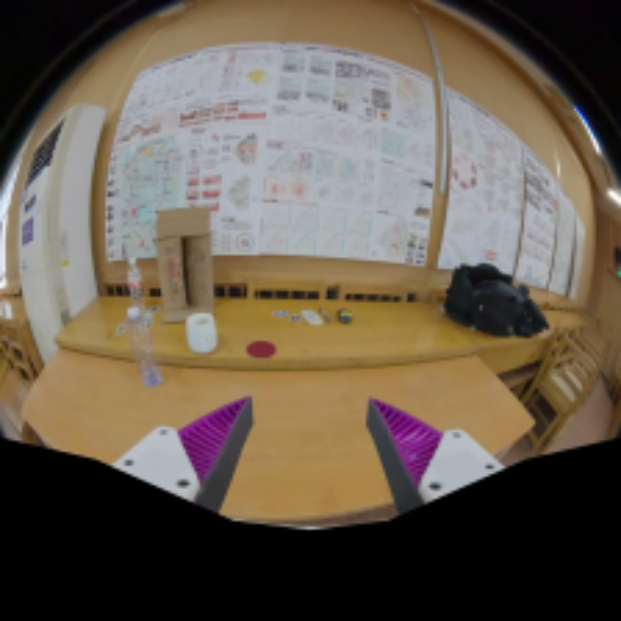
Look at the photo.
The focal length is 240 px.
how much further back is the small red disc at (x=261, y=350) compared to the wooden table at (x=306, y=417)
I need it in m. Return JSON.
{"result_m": 0.162}
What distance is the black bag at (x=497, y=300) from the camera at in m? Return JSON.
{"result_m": 0.845}
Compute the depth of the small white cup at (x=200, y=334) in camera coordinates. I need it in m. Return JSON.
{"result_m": 0.620}
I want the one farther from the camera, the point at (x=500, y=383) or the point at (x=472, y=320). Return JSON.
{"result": "point at (x=472, y=320)"}
